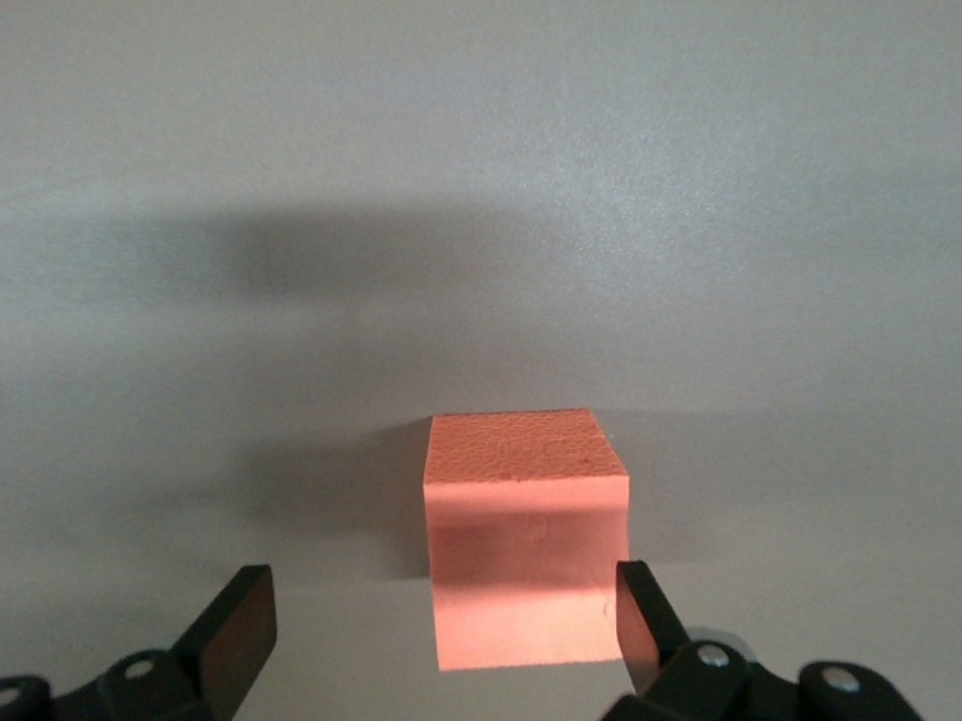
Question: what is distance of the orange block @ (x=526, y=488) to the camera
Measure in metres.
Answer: Somewhere near 0.169 m.

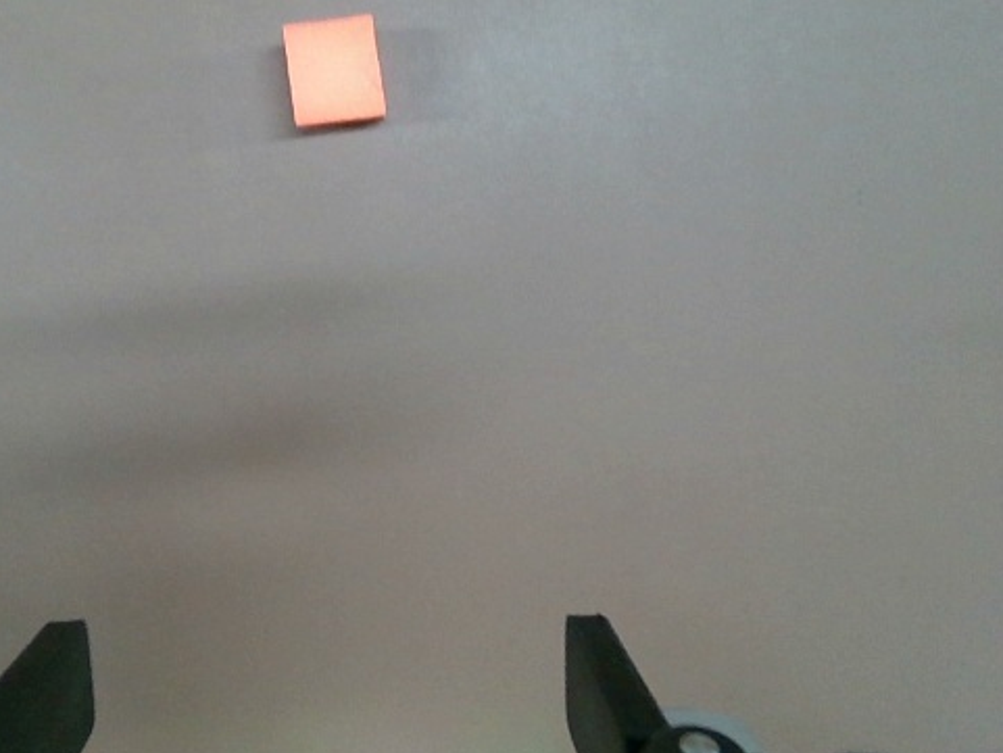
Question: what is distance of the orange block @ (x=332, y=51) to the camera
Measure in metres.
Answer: Somewhere near 0.522 m.

